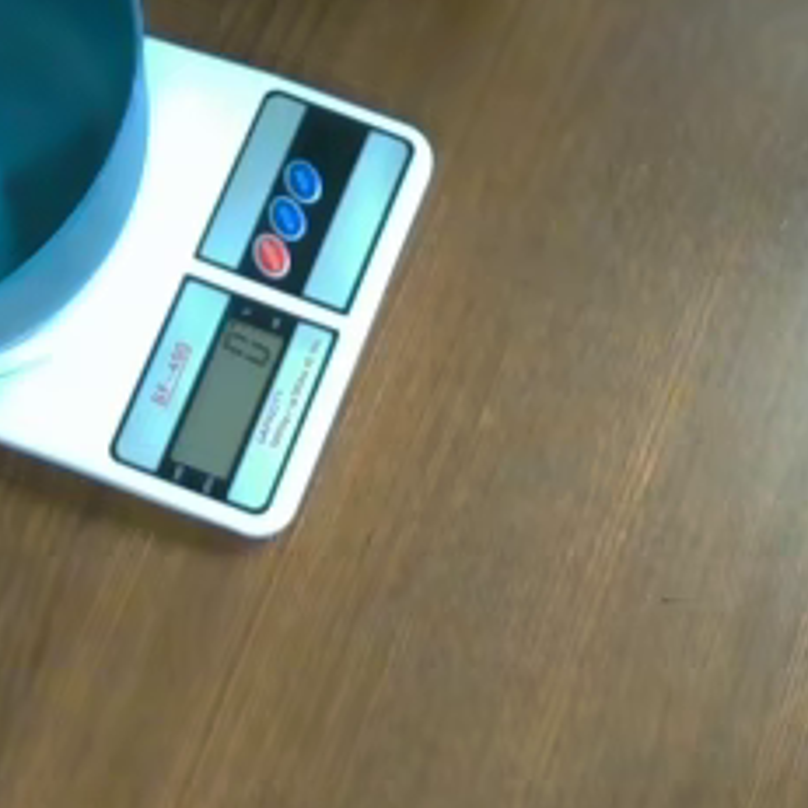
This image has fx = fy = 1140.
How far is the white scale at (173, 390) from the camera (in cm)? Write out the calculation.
Actual span ≈ 15.3 cm
Edge pixels: (63, 464), (218, 59)
Span in the image = sqrt((218 - 63)^2 + (464 - 59)^2) = 434 px
Distance from the camera = focal length * actual span / span in the image = 1140 * 15.3 / 434 = 40.2 cm
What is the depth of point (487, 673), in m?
0.368
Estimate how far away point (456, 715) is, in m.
0.366
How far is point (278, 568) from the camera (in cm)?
38.0
